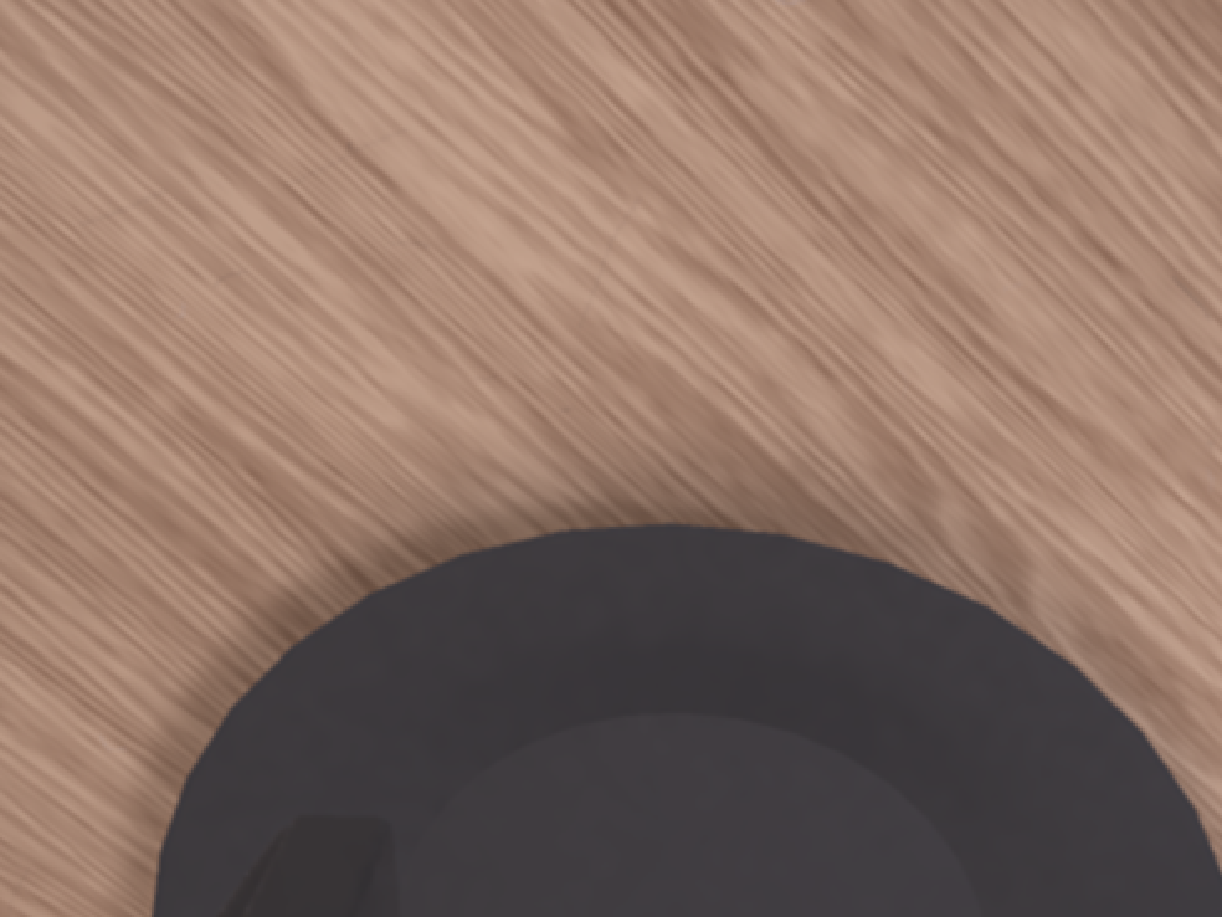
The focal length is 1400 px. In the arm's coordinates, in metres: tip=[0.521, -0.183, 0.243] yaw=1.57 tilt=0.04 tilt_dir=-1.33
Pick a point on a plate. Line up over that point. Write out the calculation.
Plate: pixel (731, 838)
Going straight down, the gripper lands at: (814, 332)
Offset right in the image ≈ -0.015 m
Offset up in the image ≈ -0.125 m
Image right, in the arm's axes = (cos(yaw), sin(yaw)) = (cos(1.57), sin(1.57)) = (0.001, 1.000)
Image up, in the arm's axes = (-sin(yaw), cos(yaw)) = (-1.000, 0.001)
Move = offset right × image right + offset up × image up = -0.015 × (0.001, 1.000) + (-0.125) × (-1.000, 0.001) = (0.125, -0.015) m
Goal = tip + move = (0.521, -0.183) + (0.125, -0.015) = (0.646, -0.198) m
Distance to move = √(0.125² + (-0.015)²) = 0.126 m
Lined up already (within 0.02 m)? 0.126 ≥ 0.02, so no
